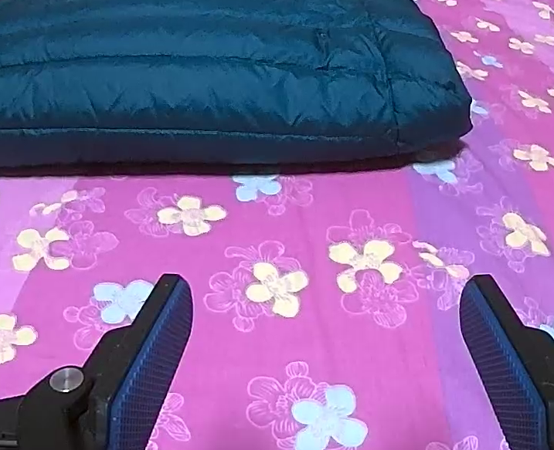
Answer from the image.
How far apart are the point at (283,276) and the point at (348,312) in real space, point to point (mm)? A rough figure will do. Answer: 45
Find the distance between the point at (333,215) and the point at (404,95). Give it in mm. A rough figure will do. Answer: 100
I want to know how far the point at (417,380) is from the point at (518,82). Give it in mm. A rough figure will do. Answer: 384
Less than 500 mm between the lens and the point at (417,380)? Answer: Yes
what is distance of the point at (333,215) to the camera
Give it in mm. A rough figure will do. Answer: 316
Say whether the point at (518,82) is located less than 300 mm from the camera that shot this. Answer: No
